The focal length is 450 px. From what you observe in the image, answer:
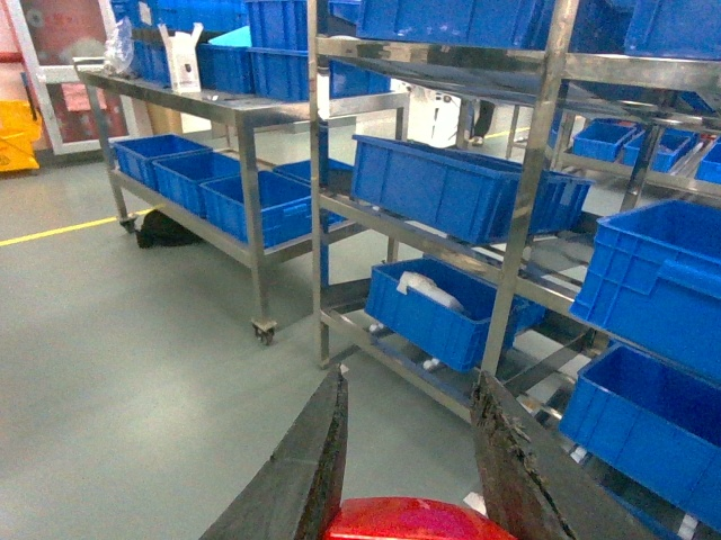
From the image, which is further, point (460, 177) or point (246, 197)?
point (246, 197)

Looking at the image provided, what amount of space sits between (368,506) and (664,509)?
1265 mm

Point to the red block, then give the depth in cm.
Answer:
(417,521), 7.3 cm

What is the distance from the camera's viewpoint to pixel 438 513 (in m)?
0.075

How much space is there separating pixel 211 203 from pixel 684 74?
1606 mm

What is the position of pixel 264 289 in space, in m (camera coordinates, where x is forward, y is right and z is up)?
(1.694, -0.382, -0.030)

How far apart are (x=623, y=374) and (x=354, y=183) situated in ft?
3.061

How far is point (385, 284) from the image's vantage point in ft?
4.714

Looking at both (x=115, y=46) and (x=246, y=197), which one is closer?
(x=246, y=197)

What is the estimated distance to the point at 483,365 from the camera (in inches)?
41.73

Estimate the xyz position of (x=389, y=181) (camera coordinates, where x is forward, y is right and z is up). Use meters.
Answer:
(1.200, 0.062, 0.267)

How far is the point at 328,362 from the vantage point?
170.7 centimetres

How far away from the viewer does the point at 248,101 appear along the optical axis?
1581 mm

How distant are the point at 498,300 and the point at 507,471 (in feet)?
3.047

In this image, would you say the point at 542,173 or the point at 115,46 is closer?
the point at 542,173

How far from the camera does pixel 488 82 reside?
3.415ft

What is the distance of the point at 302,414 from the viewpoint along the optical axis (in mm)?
82

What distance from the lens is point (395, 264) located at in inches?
61.48

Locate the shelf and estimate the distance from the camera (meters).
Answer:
(518, 225), 0.882 meters
